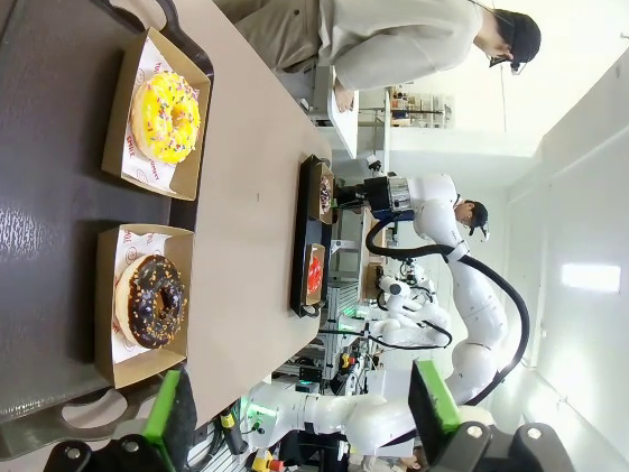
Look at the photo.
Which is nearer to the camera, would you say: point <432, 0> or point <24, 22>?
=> Point <24, 22>.
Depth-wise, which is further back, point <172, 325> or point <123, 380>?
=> Point <172, 325>.
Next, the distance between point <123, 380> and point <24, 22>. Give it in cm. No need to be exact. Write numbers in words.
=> Thirty-one centimetres.
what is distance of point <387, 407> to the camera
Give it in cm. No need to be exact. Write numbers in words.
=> One hundred one centimetres.
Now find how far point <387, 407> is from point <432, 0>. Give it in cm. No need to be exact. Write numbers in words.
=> One hundred eleven centimetres.
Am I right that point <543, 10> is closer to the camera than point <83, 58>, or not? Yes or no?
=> No.
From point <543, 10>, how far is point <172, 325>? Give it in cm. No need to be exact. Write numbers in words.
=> Four hundred sixty centimetres.
